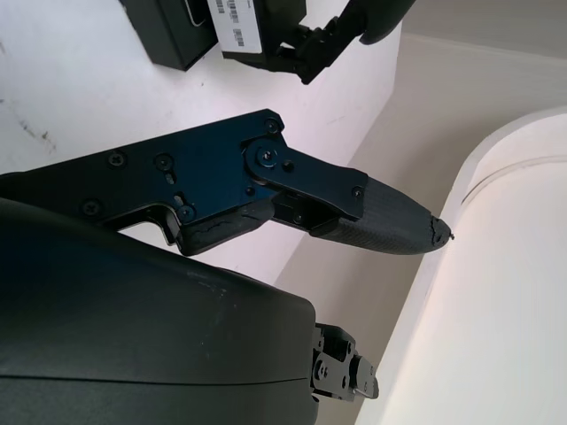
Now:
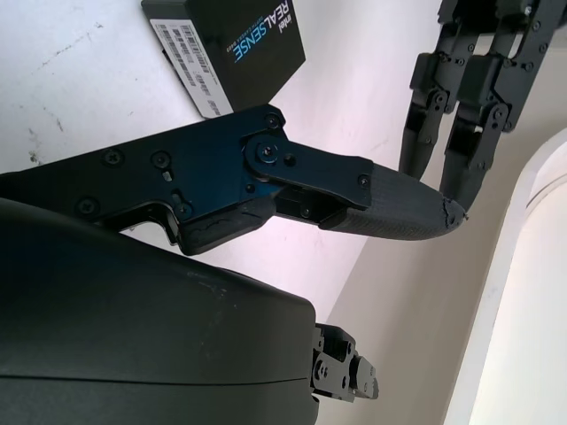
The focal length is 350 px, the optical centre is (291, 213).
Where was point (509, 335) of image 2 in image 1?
[439, 308]
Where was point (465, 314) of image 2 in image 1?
[404, 290]
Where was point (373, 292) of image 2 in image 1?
[321, 265]
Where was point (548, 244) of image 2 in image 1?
[482, 230]
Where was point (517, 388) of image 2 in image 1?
[440, 354]
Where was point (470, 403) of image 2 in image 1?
[398, 365]
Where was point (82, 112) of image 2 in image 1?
[25, 36]
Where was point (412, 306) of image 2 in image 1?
[357, 281]
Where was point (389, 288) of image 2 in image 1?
[337, 262]
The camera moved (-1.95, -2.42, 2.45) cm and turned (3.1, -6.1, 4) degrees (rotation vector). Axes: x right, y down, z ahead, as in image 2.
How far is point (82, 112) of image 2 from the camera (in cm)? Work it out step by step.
In image 1: (25, 36)
Lens distortion: small
With the camera's turn undone = (25, 36) rotated by (-3.1, 6.1, -4) degrees = (75, 86)
Shift in y = 86 - 112 = -26 px
Pixels from centre = 86 - 213 = -127 px
Depth = (focal length × move down - pixels from centre × move ahead) / shift = (350 × (-2.42) - (-127) × 2.45) / (-26) = (-847 - (-311.15)) / (-26) = -535.85 / (-26) = 20.6 cm
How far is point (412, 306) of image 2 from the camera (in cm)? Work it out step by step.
In image 1: (357, 281)
Lens distortion: small
With the camera's turn undone = (357, 281) rotated by (-3.1, 6.1, -4) degrees = (403, 297)
Shift in x = 403 - 412 = -9 px, too small to triangulate
Estimated depth ≈ 99.9 cm
